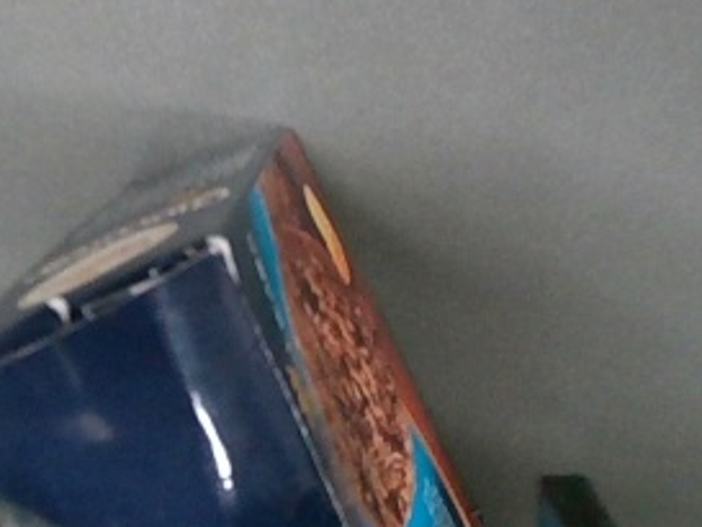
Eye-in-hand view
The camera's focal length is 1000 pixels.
1. So how far away from us is the point at (438,65) in this picture?
Options: 23.4 centimeters | 12.6 centimeters
23.4 centimeters
2. Who's farther from the camera here, the point at (471,147) or the box at (235,487)?
Options: the point at (471,147) | the box at (235,487)
the point at (471,147)
3. How much farther into the scene does the point at (68,209) lie than the point at (276,500)?
Options: 11.8 centimeters | 19.5 centimeters | 32.0 centimeters
11.8 centimeters
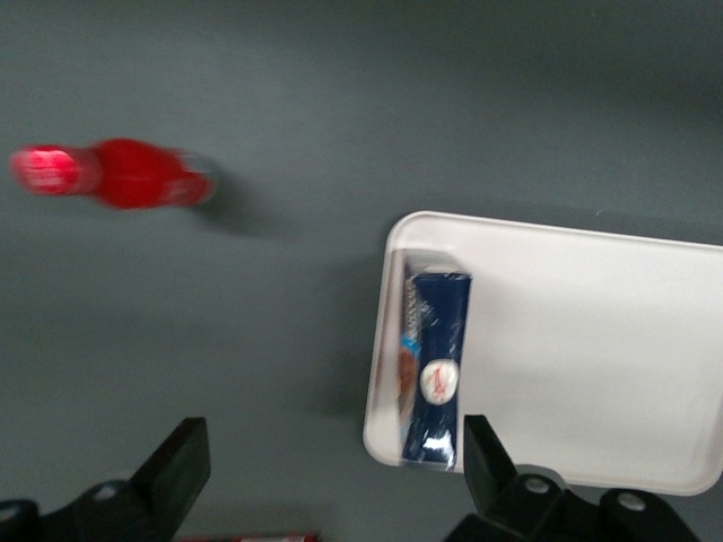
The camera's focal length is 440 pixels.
4. So how far away from us is the point at (568,463) in this picture?
Options: 29.0 centimeters | 70.7 centimeters | 45.3 centimeters
45.3 centimeters
5. How much farther into the scene does the point at (649,429) lie than the point at (382,82)?
Options: 6.5 centimeters | 3.1 centimeters
6.5 centimeters
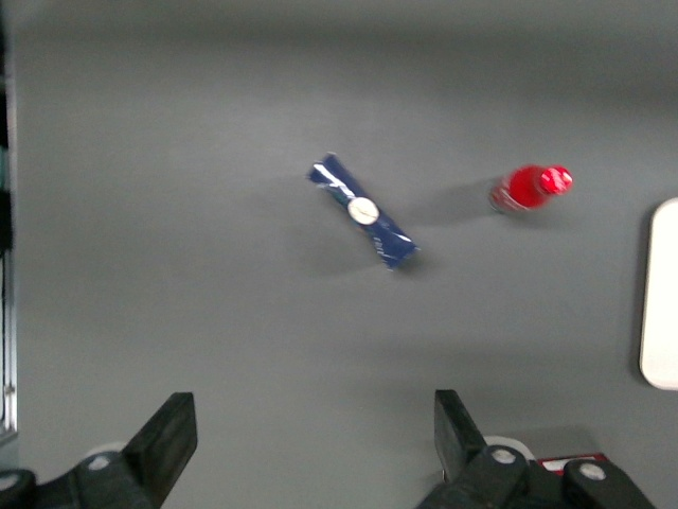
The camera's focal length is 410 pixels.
6. So how far away from us is the point at (134,247) in this picture?
Options: 114.9 centimeters | 248.2 centimeters | 53.2 centimeters | 535.8 centimeters
53.2 centimeters
